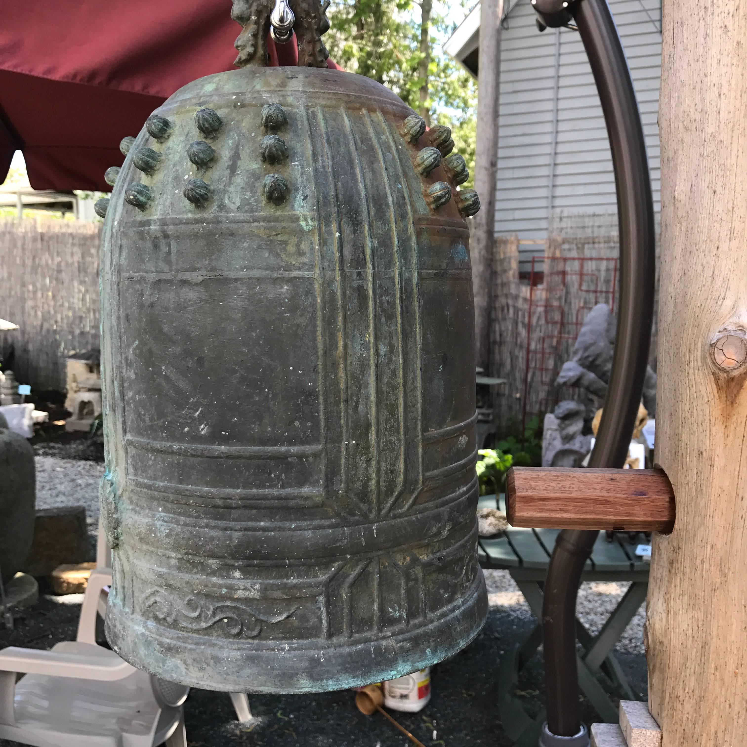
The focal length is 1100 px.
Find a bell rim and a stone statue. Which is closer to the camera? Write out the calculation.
Bell rim: at (300, 659), depth: about 136.9 cm
Stone statue: at (590, 393), depth: about 398.5 cm
Depths: 136.9 < 398.5
Closer: bell rim
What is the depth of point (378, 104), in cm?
144.6
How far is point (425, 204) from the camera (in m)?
1.422
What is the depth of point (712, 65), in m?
1.502
